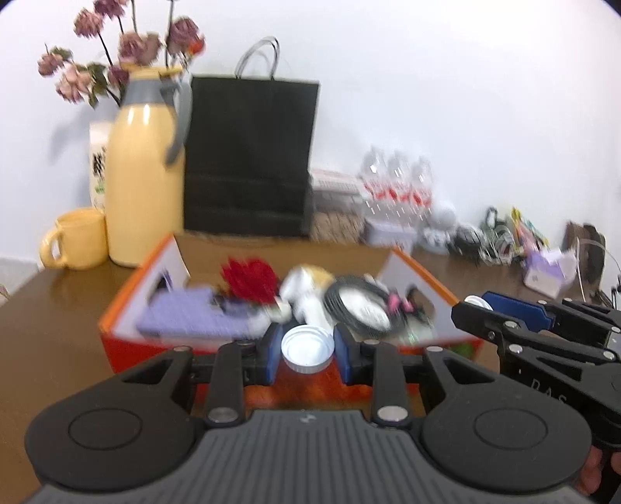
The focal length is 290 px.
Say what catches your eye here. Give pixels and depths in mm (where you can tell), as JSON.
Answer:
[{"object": "brown table", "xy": [51, 310]}, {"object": "white cap", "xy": [307, 354], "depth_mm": 134}, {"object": "black paper bag", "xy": [250, 155], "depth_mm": 520}, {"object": "coiled black cable", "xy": [355, 297]}, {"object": "yellow jug", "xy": [144, 186], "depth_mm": 372}, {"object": "orange box", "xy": [124, 310], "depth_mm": 205}]

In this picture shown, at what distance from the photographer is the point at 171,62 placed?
1.269 ft

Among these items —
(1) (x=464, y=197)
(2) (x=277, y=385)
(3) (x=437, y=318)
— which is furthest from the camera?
(1) (x=464, y=197)

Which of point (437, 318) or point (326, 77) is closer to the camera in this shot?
point (437, 318)

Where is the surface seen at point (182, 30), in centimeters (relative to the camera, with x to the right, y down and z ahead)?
(-21.2, -38.4, 33.7)

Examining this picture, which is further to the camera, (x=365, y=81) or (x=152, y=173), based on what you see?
(x=365, y=81)

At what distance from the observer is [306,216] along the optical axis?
605mm

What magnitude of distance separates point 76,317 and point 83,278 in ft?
0.361

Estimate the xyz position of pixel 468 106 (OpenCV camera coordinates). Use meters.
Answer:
(0.437, -0.419, 0.624)

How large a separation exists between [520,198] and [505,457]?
99.4cm

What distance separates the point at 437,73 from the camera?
583mm

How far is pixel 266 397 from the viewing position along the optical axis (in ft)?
0.683

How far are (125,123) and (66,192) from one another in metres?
0.448

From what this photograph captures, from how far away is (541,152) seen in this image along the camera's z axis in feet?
2.276

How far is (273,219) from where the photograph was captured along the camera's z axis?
0.564 m

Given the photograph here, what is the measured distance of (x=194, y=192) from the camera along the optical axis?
1.731 feet

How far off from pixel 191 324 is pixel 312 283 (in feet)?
0.459

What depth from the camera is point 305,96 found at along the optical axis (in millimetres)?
479
